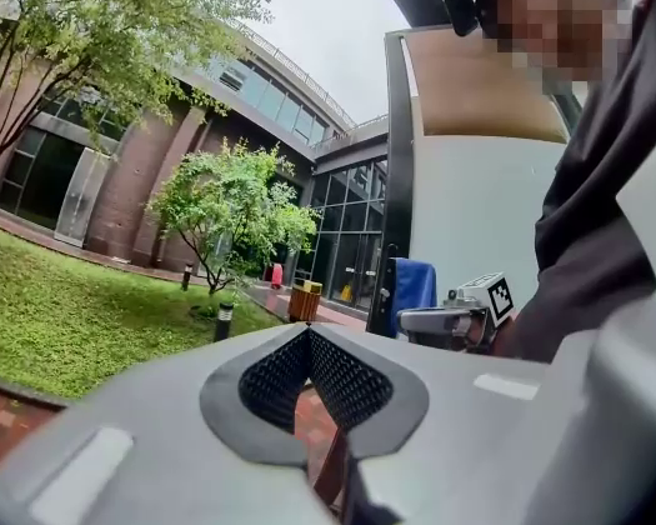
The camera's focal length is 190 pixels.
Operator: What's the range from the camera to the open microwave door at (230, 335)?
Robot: This photo doesn't show any open microwave door.
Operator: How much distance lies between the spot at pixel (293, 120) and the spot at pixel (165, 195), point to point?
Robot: The estimated distance from the spot at pixel (165, 195) to the spot at pixel (293, 120) is 310.3 inches.
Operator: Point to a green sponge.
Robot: I can't find the green sponge in this picture.
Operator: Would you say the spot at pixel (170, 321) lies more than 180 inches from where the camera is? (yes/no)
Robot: No
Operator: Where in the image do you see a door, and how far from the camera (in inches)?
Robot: (470, 214), 19.2 inches
